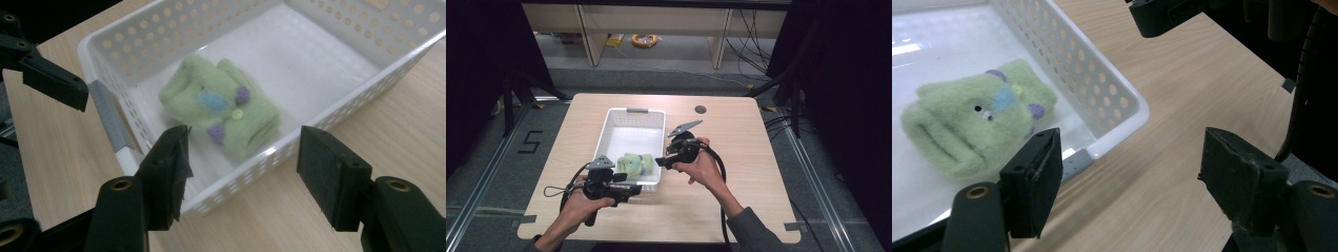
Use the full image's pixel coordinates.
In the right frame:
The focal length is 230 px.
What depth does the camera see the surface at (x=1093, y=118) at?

about 23.2 centimetres

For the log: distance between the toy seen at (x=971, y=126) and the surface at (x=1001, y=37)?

about 16.7 centimetres

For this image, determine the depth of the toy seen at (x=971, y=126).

about 16.3 centimetres

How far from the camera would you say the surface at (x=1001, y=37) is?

about 28.2 centimetres

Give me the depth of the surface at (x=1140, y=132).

about 26.7 centimetres

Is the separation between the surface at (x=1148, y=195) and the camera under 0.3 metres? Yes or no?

yes

